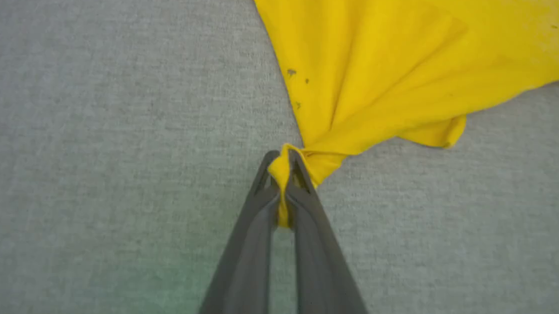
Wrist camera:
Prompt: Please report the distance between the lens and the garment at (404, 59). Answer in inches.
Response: 4.8 in

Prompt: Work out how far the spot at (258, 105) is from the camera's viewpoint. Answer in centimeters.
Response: 11.6 cm

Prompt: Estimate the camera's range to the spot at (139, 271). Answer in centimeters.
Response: 9.8 cm

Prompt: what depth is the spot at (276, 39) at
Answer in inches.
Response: 4.8 in

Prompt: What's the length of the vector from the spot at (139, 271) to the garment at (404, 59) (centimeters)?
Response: 15.6 cm

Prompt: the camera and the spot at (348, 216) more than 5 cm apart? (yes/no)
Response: Yes

